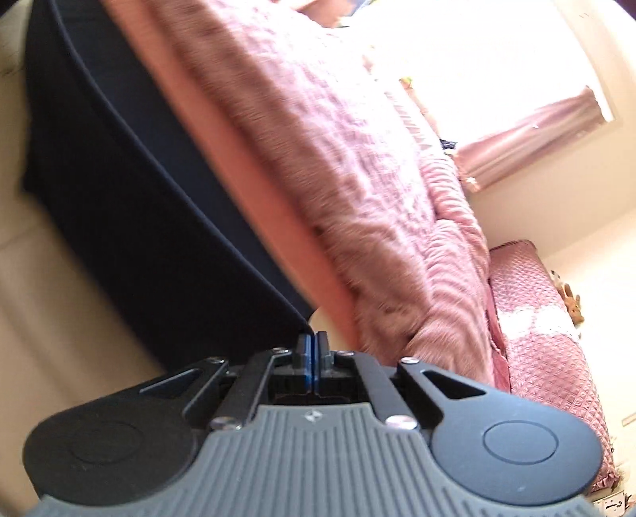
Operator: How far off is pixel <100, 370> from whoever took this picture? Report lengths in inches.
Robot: 7.1 inches
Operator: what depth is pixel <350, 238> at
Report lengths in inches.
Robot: 19.1 inches
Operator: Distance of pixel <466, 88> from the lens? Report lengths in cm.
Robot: 181.8 centimeters
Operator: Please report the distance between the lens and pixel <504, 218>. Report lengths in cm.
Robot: 192.5 centimeters
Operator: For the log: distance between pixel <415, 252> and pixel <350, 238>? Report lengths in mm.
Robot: 143 millimeters
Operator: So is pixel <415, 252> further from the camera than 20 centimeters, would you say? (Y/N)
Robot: Y
